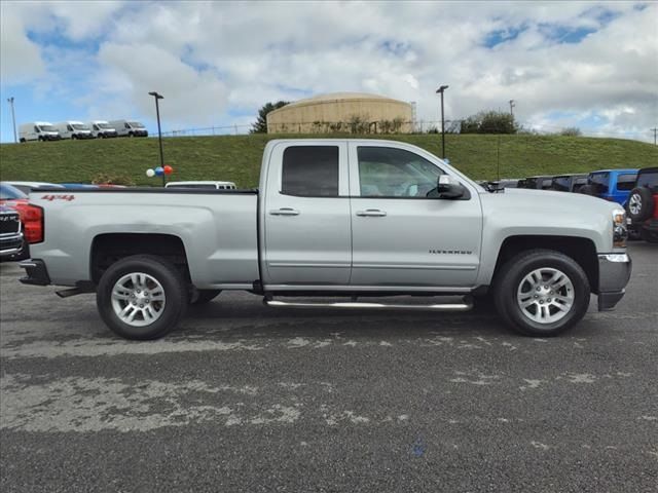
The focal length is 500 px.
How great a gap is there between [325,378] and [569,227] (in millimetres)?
2680

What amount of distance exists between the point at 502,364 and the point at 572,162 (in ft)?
146

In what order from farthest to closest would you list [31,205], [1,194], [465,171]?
[465,171], [1,194], [31,205]

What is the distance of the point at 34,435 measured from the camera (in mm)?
3121

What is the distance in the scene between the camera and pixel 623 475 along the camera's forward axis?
256cm

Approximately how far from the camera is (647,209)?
33.4 ft

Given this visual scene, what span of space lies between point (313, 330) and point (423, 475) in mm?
2673

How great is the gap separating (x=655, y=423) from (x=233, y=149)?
4462 cm

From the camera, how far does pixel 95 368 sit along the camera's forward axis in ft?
14.0

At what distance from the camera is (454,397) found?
3500 millimetres

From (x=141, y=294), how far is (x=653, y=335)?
5.04 m

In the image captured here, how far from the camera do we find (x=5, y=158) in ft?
141

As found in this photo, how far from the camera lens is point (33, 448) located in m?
2.96

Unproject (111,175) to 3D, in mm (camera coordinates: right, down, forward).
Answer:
(-16974, -5578, 38781)

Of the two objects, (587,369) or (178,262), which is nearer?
(587,369)

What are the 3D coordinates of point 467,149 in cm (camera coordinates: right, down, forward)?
(1262, -887, 4534)

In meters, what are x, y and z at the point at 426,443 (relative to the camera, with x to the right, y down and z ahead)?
(0.57, 1.15, 2.91)

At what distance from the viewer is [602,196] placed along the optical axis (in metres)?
13.4

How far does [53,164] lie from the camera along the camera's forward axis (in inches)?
1628

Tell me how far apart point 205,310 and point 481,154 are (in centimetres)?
4226

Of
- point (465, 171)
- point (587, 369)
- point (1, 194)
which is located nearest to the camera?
point (587, 369)

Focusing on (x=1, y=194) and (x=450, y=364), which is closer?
(x=450, y=364)

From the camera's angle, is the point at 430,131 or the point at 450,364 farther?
the point at 430,131
